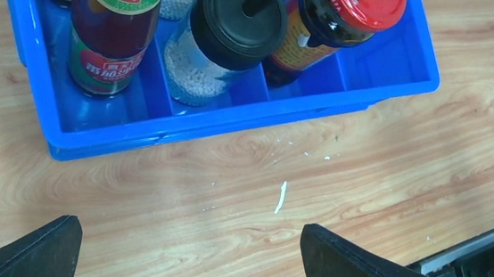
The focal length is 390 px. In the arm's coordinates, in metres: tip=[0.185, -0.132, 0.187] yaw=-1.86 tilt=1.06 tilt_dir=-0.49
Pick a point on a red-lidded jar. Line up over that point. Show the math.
Red-lidded jar: pixel (348, 3)
Where the gripper would land: (115, 232)
Error right in the image ≈ 0.117 m
Error up in the image ≈ 0.147 m
Image right, in the arm's axes = (cos(yaw), sin(yaw)) = (cos(-1.86), sin(-1.86)) = (-0.285, -0.958)
Image up, in the arm's axes = (-sin(yaw), cos(yaw)) = (0.958, -0.285)
Move = error right × image right + error up × image up = 0.117 × (-0.285, -0.958) + 0.147 × (0.958, -0.285) = (0.107, -0.154) m
New position = tip + move = (0.185, -0.132) + (0.107, -0.154) = (0.292, -0.286) m
Distance to move = √(0.107² + (-0.154)²) = 0.188 m
Lined up to begin with (within 0.02 m)? 0.188 ≥ 0.02, so no
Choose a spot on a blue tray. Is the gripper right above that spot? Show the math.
Blue tray: pixel (376, 71)
Where the gripper would land: (115, 232)
Error right in the image ≈ 0.254 m
Error up in the image ≈ 0.171 m
Image right, in the arm's axes = (cos(yaw), sin(yaw)) = (cos(-1.86), sin(-1.86)) = (-0.285, -0.958)
Image up, in the arm's axes = (-sin(yaw), cos(yaw)) = (0.958, -0.285)
Move = error right × image right + error up × image up = 0.254 × (-0.285, -0.958) + 0.171 × (0.958, -0.285) = (0.091, -0.292) m
New position = tip + move = (0.185, -0.132) + (0.091, -0.292) = (0.276, -0.424) m
Distance to move = √(0.091² + (-0.292)²) = 0.306 m
Lined up (within 0.02 m)? 0.306 ≥ 0.02, so no
